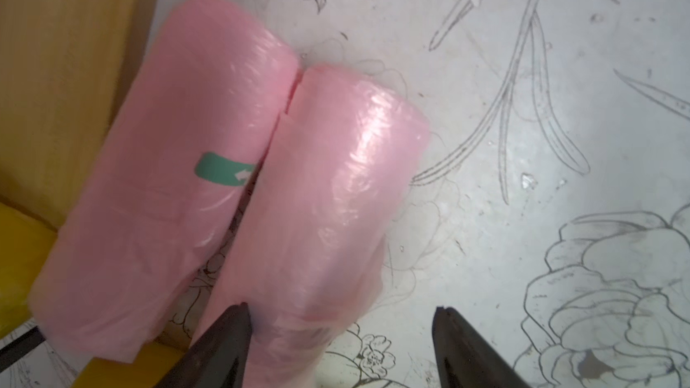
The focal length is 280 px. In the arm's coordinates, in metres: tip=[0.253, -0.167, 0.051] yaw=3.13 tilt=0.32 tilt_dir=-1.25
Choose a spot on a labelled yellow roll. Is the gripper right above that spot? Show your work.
Labelled yellow roll: pixel (110, 383)
Where the gripper would land: (345, 313)
Offset right in the picture ≈ -0.107 m
Offset up in the picture ≈ -0.046 m
Picture right, in the arm's axes = (cos(yaw), sin(yaw)) = (cos(3.13), sin(3.13)) = (-1.000, 0.012)
Picture up, in the arm's axes = (-sin(yaw), cos(yaw)) = (-0.012, -1.000)
Move = offset right × picture right + offset up × picture up = -0.107 × (-1.000, 0.012) + (-0.046) × (-0.012, -1.000) = (0.108, 0.045) m
New position = tip + move = (0.253, -0.167) + (0.108, 0.045) = (0.361, -0.122) m
Length of the move = √(0.108² + 0.045²) = 0.117 m
Lined up (within 0.02 m)? 0.117 ≥ 0.02, so no
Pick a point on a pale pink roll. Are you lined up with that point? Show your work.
Pale pink roll: pixel (305, 256)
Where the gripper would land: (345, 313)
Offset right in the picture ≈ -0.012 m
Offset up in the picture ≈ 0.023 m
Picture right, in the arm's axes = (cos(yaw), sin(yaw)) = (cos(3.13), sin(3.13)) = (-1.000, 0.012)
Picture up, in the arm's axes = (-sin(yaw), cos(yaw)) = (-0.012, -1.000)
Move = offset right × picture right + offset up × picture up = -0.012 × (-1.000, 0.012) + 0.023 × (-0.012, -1.000) = (0.012, -0.023) m
New position = tip + move = (0.253, -0.167) + (0.012, -0.023) = (0.265, -0.190) m
Length of the move = √(0.012² + (-0.023)²) = 0.026 m
Lined up (within 0.02 m)? 0.026 ≥ 0.02, so no
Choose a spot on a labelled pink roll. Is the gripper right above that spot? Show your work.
Labelled pink roll: pixel (143, 229)
Where the gripper would land: (345, 313)
Offset right in the picture ≈ -0.071 m
Offset up in the picture ≈ 0.028 m
Picture right, in the arm's axes = (cos(yaw), sin(yaw)) = (cos(3.13), sin(3.13)) = (-1.000, 0.012)
Picture up, in the arm's axes = (-sin(yaw), cos(yaw)) = (-0.012, -1.000)
Move = offset right × picture right + offset up × picture up = -0.071 × (-1.000, 0.012) + 0.028 × (-0.012, -1.000) = (0.071, -0.029) m
New position = tip + move = (0.253, -0.167) + (0.071, -0.029) = (0.324, -0.196) m
Length of the move = √(0.071² + (-0.029)²) = 0.077 m
Lined up (within 0.02 m)? 0.077 ≥ 0.02, so no
